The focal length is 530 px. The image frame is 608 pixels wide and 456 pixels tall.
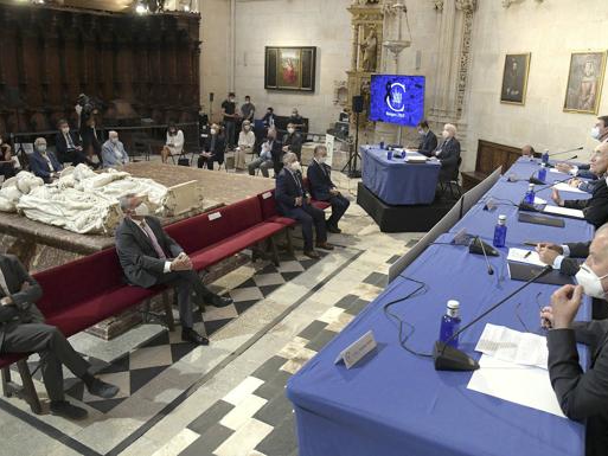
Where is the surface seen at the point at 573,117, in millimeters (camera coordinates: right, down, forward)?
(4725, -1935, 9268)

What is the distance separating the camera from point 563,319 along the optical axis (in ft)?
7.18

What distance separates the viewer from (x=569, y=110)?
9.27 meters

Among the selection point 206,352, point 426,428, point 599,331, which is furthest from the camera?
point 206,352

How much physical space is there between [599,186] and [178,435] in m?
4.03

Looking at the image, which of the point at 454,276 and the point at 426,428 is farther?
the point at 454,276

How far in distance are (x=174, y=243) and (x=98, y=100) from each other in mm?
10445

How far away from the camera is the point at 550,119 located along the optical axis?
384 inches

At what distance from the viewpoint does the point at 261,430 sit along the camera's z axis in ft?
11.9

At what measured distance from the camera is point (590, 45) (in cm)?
884

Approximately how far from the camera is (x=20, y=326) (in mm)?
3784

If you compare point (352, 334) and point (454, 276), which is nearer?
point (352, 334)

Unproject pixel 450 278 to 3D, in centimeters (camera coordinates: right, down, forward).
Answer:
(97, 33, 348)

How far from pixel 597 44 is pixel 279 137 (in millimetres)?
8924

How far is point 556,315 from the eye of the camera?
221cm

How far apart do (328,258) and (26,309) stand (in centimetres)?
409

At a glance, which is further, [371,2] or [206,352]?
[371,2]

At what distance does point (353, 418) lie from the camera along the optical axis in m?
2.14

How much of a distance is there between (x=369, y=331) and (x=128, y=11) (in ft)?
46.8

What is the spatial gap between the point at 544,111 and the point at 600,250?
28.9ft

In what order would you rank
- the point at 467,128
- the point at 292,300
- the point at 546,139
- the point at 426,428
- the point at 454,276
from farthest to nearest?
1. the point at 467,128
2. the point at 546,139
3. the point at 292,300
4. the point at 454,276
5. the point at 426,428

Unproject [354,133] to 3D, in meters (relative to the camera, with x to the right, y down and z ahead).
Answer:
(1.34, -2.48, 13.91)

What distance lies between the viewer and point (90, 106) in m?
12.0
